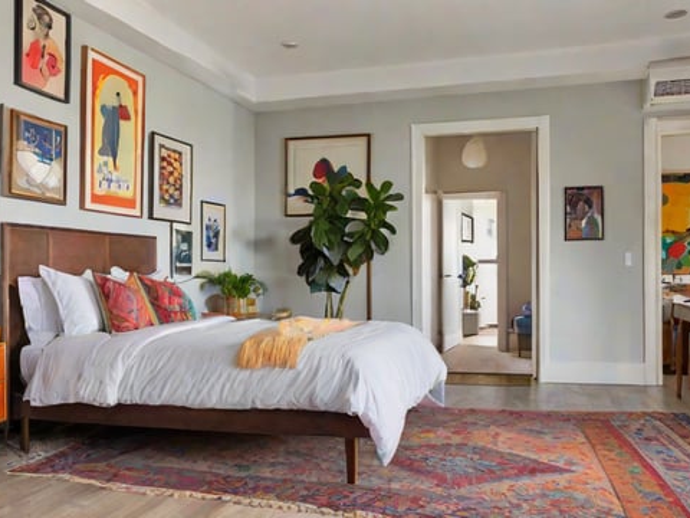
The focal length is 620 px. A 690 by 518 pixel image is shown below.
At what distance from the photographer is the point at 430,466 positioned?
10.0 feet

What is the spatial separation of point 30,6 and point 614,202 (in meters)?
4.62

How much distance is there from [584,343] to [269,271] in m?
3.03

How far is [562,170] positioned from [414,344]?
8.74ft

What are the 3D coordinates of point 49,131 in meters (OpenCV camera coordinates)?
(-1.79, -0.77, 3.81)

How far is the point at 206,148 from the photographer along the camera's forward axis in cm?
550

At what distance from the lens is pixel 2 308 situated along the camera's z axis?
11.1 ft

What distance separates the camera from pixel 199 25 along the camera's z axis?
15.3 ft

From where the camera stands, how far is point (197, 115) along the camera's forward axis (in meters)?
5.38

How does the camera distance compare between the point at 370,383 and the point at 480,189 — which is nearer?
the point at 370,383

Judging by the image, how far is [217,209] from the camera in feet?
18.6

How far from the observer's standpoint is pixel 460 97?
5.73m

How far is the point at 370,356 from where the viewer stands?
2932 millimetres

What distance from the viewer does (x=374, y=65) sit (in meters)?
5.57

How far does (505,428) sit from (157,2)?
3.60 metres

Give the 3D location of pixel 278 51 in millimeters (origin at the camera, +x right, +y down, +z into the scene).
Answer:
(-559, -1738, 5218)

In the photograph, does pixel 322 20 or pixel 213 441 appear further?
pixel 322 20

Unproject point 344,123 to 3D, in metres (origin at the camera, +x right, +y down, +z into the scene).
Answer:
(-0.01, -1.32, 6.05)

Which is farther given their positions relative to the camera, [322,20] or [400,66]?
[400,66]

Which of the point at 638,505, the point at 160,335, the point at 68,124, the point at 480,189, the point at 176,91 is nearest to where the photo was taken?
the point at 638,505

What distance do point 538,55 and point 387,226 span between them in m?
1.92

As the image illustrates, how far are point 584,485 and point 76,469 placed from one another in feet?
7.89

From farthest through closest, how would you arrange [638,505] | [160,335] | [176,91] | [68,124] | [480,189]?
[480,189], [176,91], [68,124], [160,335], [638,505]
